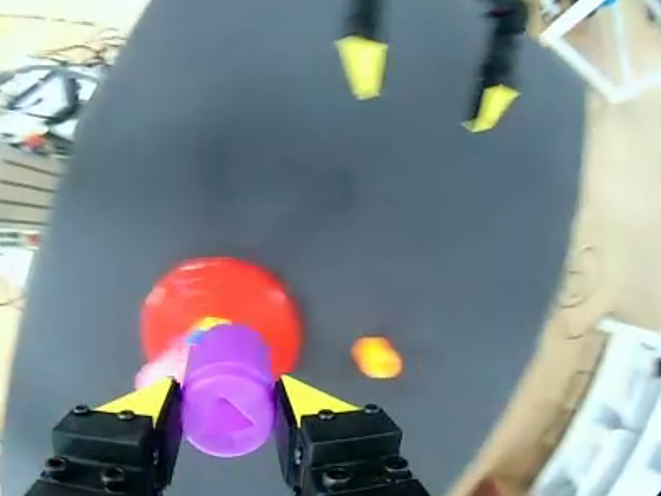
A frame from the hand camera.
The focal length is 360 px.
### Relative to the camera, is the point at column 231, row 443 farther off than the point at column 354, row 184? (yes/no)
No

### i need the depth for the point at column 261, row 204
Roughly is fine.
~38 centimetres

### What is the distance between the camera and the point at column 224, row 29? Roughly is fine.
~37 centimetres

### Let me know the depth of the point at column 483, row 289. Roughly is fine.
~40 centimetres

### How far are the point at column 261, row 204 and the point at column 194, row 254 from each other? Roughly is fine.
~9 centimetres

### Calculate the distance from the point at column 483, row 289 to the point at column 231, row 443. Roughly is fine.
~37 centimetres

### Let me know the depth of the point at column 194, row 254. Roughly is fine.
~37 centimetres

